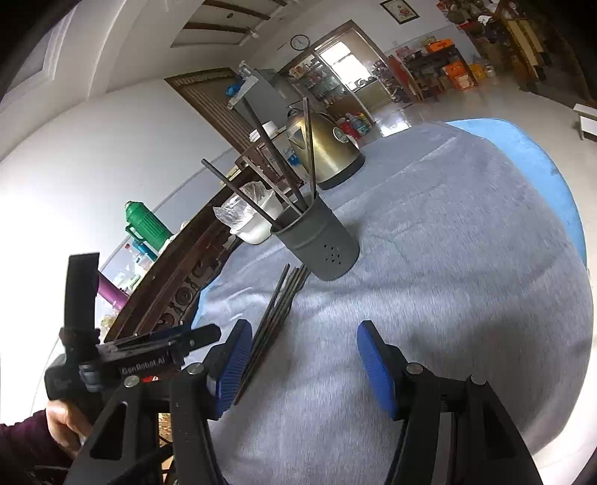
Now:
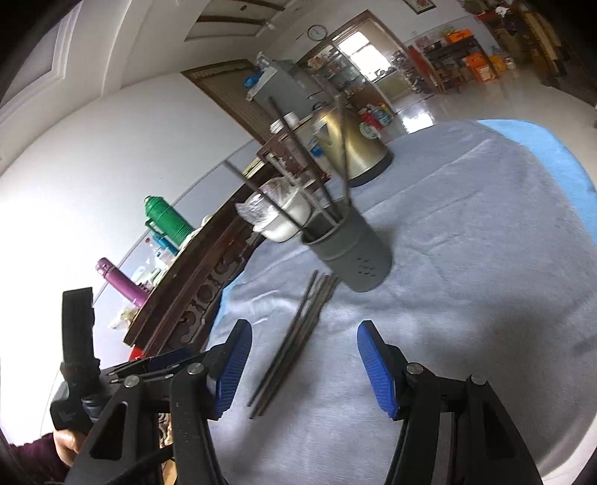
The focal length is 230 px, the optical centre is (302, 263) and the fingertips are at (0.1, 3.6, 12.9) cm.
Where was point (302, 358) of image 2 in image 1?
[275, 346]
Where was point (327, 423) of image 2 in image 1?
[299, 405]
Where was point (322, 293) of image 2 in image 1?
[293, 284]
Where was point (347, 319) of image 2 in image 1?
[316, 306]
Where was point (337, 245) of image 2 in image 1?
[304, 233]
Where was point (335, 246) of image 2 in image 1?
[302, 234]
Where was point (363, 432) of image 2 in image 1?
[335, 411]
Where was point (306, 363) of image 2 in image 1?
[279, 350]
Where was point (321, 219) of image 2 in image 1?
[289, 211]
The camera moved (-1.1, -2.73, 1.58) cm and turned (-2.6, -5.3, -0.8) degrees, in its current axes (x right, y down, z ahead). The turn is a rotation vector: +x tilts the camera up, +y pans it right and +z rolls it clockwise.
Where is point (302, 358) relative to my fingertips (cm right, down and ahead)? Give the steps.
Match in image 1: (275, 346)
Lens distortion: too large to triangulate
Estimated depth ≈ 28.3 cm
Right of the camera ≈ 0.1 cm
Down from the camera ≈ 12.5 cm
Offset = (right, down, depth) − fingertips = (0.1, 12.5, 28.3) − (0.1, 3.6, 12.9) = (0.0, 8.9, 15.4) cm
If I closed now, would that point be between the fingertips? no
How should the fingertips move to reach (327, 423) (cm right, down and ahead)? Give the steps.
Match in image 1: (299, 405)
Lens distortion: too large to triangulate
Estimated depth ≈ 18.8 cm
Right of the camera ≈ 2.5 cm
Down from the camera ≈ 16.0 cm
Offset = (right, down, depth) − fingertips = (2.5, 16.0, 18.8) − (0.1, 3.6, 12.9) = (2.4, 12.4, 5.9) cm
If I closed now, would that point be between the fingertips? no
